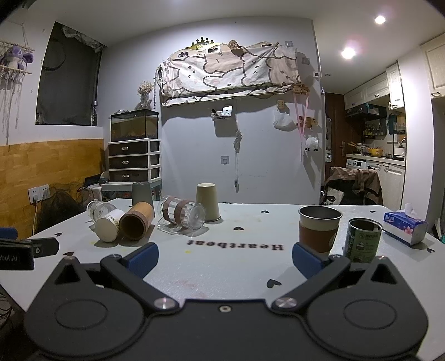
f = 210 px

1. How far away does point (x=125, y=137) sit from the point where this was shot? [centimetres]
123.3
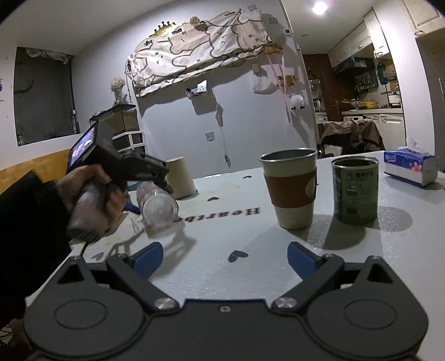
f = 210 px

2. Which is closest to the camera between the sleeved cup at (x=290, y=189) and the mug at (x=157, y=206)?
sleeved cup
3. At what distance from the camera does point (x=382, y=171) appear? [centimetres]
39.5
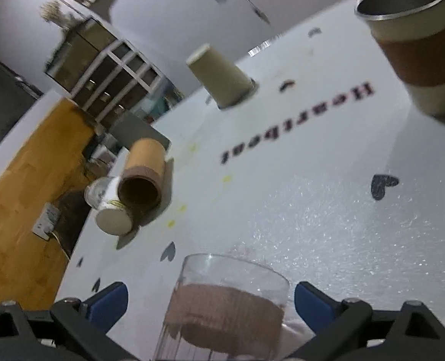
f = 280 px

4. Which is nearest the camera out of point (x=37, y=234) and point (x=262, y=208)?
point (x=262, y=208)
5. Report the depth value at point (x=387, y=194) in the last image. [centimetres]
18.7
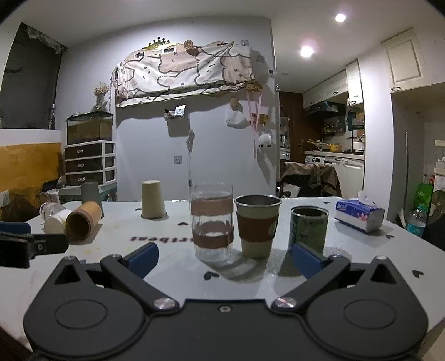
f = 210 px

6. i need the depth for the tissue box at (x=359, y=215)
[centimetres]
42.3
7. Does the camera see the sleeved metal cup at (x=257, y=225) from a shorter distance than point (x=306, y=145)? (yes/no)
yes
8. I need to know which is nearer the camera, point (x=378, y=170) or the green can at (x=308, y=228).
green can at (x=308, y=228)
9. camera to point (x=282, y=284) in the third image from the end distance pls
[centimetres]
18.3
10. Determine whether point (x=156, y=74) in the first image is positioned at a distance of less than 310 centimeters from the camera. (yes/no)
yes
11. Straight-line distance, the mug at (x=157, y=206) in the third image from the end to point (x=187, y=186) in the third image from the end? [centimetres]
23.2
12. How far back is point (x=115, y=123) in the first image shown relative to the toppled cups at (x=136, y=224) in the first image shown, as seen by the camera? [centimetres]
72.6
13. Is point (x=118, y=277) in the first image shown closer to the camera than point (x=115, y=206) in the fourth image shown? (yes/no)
yes
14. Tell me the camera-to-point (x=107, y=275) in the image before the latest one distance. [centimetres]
41.3
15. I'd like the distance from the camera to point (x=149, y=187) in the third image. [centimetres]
45.2
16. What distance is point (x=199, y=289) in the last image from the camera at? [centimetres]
26.9
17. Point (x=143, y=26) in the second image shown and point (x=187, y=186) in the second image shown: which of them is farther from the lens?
point (x=143, y=26) in the second image shown
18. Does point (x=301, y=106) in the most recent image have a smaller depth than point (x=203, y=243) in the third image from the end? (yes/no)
no
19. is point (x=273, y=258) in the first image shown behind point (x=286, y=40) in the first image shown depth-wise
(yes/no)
no
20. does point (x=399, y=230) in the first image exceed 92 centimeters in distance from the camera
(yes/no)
no
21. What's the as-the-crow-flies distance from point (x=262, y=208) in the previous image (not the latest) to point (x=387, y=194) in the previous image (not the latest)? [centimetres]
12.1
